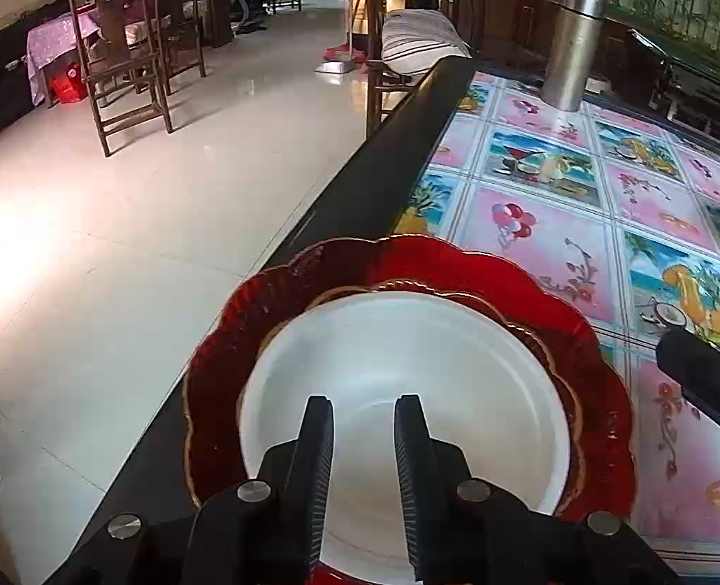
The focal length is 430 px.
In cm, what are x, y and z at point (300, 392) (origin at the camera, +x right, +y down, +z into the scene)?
(-2.5, 4.1, 17.5)

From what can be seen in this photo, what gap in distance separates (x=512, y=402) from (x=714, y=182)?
1.802ft

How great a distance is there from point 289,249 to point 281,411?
159 mm

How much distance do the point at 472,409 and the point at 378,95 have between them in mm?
1670

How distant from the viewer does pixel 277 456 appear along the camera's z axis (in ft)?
0.301

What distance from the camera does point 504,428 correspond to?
0.171 metres

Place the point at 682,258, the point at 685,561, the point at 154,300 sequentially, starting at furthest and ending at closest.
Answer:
the point at 154,300, the point at 682,258, the point at 685,561

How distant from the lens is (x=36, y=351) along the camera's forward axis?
107.7cm

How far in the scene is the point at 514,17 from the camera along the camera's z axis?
7.859 feet

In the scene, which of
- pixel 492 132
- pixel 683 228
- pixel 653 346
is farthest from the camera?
pixel 492 132

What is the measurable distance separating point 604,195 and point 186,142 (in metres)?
2.075

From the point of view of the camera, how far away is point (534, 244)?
316 mm

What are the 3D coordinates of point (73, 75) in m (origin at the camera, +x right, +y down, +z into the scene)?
(-2.253, -1.711, 2.520)

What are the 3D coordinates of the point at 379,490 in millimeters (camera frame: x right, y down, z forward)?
(8, 82, 165)

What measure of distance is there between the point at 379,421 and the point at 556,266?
196 millimetres

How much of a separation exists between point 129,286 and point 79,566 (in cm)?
142.2

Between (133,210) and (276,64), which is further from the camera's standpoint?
(276,64)

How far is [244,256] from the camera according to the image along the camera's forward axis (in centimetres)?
139.3

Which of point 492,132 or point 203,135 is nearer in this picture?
point 492,132

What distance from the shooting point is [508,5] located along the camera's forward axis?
7.678ft

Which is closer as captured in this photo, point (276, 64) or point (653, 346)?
point (653, 346)

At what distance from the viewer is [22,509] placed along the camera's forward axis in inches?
29.22

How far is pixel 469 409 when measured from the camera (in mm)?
181
